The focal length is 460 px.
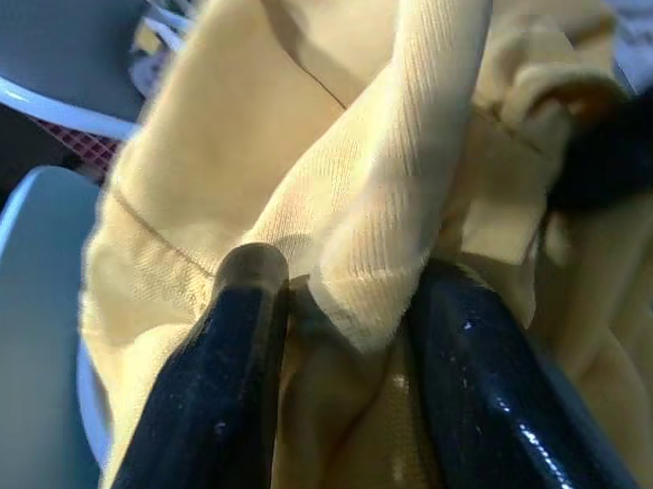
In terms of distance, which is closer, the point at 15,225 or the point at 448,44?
the point at 448,44

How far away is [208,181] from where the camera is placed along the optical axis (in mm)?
125

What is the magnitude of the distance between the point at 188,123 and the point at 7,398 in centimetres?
22.7

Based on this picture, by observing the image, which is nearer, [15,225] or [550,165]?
[550,165]

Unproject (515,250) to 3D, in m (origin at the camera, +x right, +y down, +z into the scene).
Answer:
(0.040, 0.001, 0.097)

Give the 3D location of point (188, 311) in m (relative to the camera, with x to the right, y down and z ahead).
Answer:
(-0.036, 0.017, 0.117)

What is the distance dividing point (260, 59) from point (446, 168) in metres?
0.084

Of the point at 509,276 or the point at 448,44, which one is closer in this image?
the point at 448,44

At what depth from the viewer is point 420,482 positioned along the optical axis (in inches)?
2.97

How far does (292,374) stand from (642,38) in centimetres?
115.0

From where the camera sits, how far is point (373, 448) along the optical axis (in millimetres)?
81

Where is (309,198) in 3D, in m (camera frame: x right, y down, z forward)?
(-0.004, -0.011, 0.110)

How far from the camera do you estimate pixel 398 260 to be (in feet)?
0.252

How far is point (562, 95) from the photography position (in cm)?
10.7

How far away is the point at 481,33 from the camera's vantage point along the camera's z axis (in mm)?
76

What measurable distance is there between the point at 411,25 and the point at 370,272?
42 millimetres

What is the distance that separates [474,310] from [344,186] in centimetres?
4.7

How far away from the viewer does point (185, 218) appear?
12.1 centimetres

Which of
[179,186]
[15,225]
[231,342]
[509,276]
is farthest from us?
[15,225]

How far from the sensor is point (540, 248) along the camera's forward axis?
0.108 meters

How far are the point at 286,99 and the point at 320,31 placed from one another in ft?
0.093

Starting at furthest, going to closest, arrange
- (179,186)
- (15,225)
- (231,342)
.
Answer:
(15,225)
(179,186)
(231,342)

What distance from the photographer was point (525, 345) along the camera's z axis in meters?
0.062
